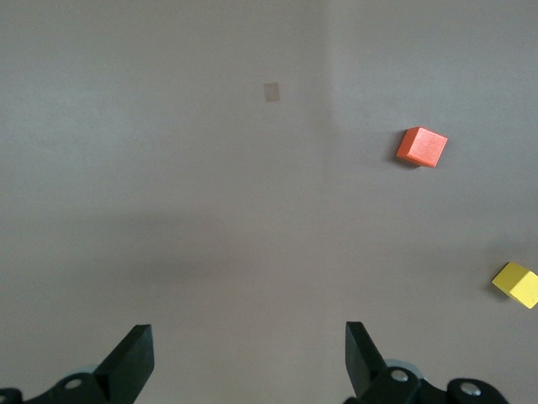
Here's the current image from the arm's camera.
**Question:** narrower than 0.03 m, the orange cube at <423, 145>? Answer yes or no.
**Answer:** No.

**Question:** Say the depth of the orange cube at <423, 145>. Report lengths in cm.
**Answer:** About 49.7 cm.

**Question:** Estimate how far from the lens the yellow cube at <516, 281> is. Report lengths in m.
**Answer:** About 0.537 m.

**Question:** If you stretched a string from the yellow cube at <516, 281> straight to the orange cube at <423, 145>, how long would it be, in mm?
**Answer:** About 283 mm.

